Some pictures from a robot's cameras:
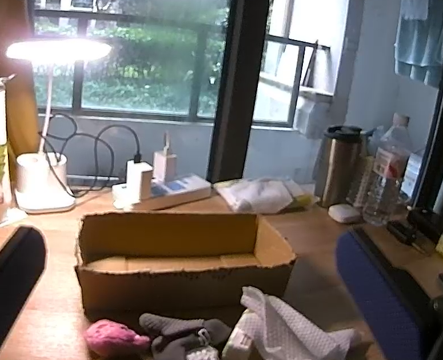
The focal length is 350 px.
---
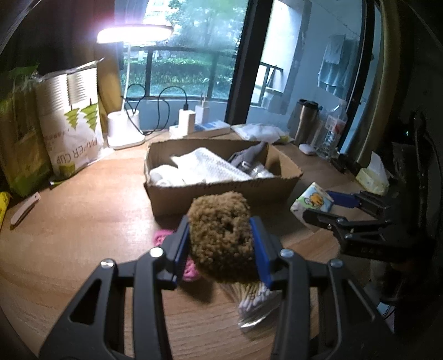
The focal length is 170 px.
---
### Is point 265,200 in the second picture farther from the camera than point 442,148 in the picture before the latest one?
nope

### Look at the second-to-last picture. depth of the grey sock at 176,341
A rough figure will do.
31 centimetres

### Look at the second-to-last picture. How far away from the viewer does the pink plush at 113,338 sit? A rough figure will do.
29 centimetres

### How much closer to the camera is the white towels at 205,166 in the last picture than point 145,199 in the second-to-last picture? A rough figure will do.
34 centimetres

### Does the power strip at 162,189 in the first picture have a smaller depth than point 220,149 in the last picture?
nope

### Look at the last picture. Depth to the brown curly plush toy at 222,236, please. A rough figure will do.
10 centimetres

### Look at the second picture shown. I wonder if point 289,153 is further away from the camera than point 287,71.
nope

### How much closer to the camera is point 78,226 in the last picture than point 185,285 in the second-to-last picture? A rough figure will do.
20 centimetres

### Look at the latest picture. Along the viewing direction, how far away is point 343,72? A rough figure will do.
114 centimetres

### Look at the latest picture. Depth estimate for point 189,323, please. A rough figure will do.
13 centimetres

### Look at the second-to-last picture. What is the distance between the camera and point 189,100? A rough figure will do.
81 centimetres

